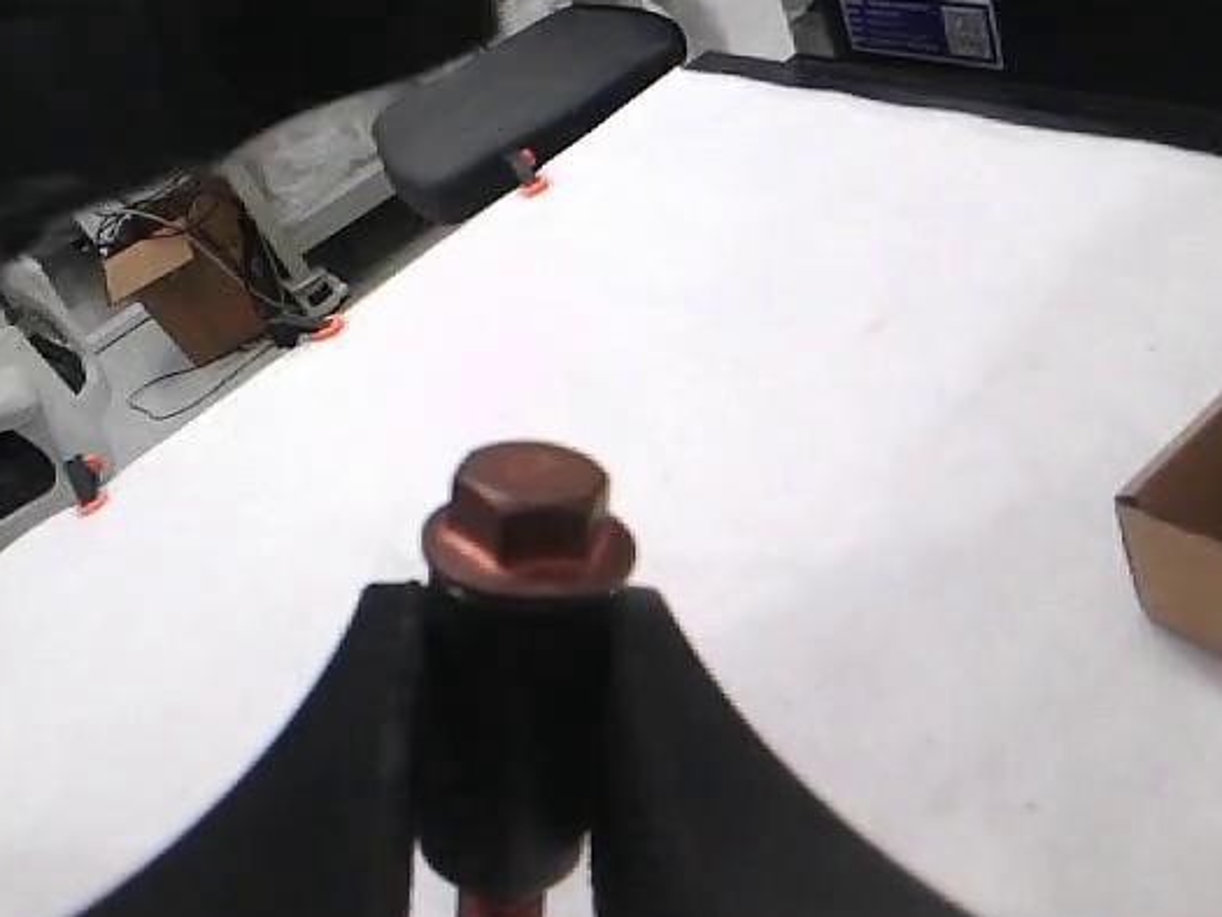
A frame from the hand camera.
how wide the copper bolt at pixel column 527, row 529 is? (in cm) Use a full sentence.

The true width of the copper bolt at pixel column 527, row 529 is 2 cm.

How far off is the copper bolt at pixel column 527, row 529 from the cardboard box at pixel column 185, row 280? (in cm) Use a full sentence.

distance from the cardboard box at pixel column 185, row 280 to the copper bolt at pixel column 527, row 529 is roughly 237 cm

